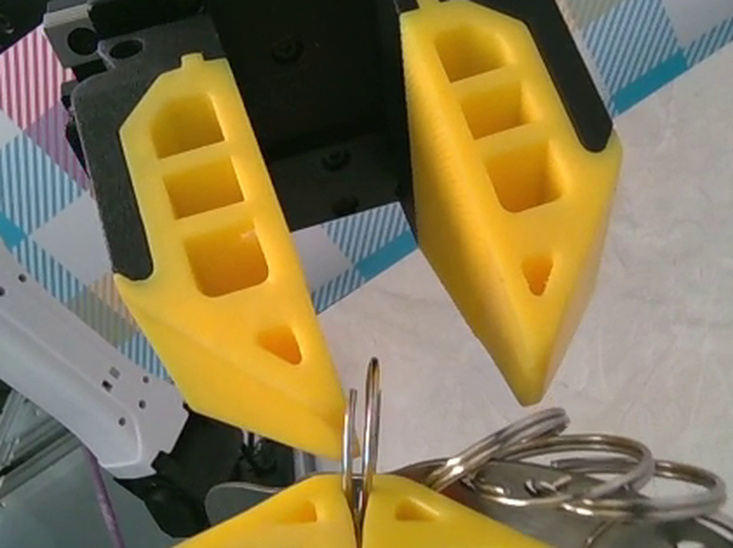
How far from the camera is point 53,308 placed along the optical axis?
1.451 feet

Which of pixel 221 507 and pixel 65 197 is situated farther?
pixel 65 197

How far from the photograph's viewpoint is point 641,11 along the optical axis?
0.715 meters

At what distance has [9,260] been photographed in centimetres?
42.5

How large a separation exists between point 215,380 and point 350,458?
2.3 centimetres

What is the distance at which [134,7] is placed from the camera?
126 millimetres

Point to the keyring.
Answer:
(591, 470)

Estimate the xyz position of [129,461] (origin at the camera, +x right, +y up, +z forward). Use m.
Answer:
(-0.162, -0.129, 0.466)

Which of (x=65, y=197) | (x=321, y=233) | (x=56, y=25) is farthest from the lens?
(x=321, y=233)

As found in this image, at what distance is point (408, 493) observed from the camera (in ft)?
0.280

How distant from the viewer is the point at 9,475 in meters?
0.944

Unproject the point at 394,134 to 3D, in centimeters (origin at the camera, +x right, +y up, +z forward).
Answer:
(0.6, 3.2, 15.4)

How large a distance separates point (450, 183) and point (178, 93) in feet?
0.157

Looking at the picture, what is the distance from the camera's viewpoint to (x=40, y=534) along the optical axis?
0.801m

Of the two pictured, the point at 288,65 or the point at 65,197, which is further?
the point at 65,197

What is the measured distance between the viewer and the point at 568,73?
0.112m

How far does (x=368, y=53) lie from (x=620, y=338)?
0.422 metres

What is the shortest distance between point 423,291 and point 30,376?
37.9 centimetres
